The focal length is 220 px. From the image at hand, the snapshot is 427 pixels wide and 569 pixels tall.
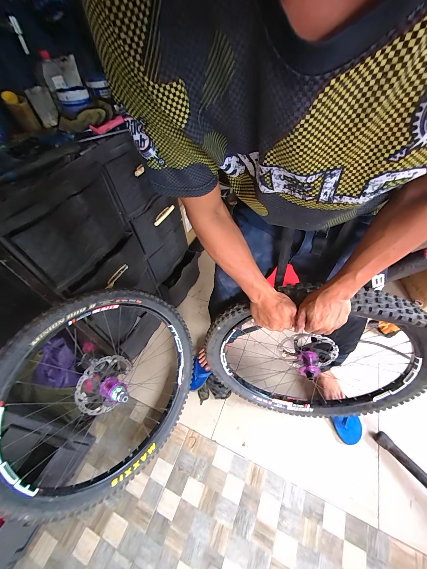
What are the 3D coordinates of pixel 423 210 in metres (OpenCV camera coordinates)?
(0.304, -0.107, 0.323)

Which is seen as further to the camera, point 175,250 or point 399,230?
point 175,250

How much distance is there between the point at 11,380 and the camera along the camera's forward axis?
54.6 cm

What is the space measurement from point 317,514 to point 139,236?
117.8 cm

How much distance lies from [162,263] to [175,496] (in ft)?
3.043

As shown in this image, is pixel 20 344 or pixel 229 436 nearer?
pixel 20 344

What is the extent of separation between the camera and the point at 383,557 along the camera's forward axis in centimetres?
68.3

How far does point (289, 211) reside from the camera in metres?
0.303

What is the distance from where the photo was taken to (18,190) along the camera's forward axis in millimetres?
511

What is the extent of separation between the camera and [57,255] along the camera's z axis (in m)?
0.606

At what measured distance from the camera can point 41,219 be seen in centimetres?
54.6

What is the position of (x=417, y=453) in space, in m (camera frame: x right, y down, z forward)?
(0.840, 0.696, 0.919)

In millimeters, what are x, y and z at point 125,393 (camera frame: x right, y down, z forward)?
(-288, 359, 735)

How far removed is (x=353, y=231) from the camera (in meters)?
0.445

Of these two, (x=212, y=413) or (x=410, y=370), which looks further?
(x=212, y=413)

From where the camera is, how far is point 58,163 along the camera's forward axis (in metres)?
0.558

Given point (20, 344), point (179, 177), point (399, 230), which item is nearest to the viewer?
point (179, 177)

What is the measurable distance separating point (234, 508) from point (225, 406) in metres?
0.316

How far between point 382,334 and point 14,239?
1478 millimetres

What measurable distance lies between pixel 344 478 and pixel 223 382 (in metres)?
0.533

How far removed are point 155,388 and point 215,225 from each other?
0.885 m

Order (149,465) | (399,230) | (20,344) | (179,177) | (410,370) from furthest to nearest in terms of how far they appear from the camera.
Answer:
1. (149,465)
2. (410,370)
3. (20,344)
4. (399,230)
5. (179,177)

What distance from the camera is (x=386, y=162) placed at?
19.7 centimetres
